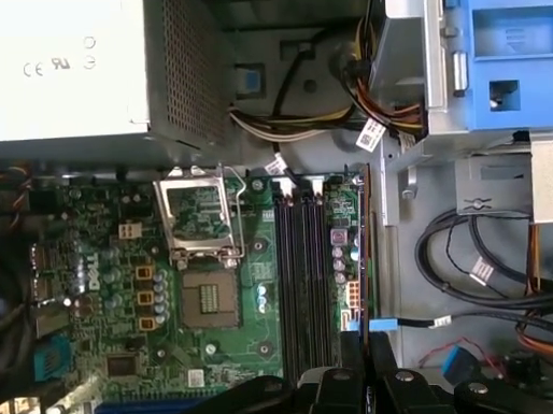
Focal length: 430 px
Query: Would the CPU socket go between two walls 6 cm apart?
Result: Yes
Query: Of the green motherboard and the blue drive bracket, which lies nearer to the camera?
Result: blue drive bracket
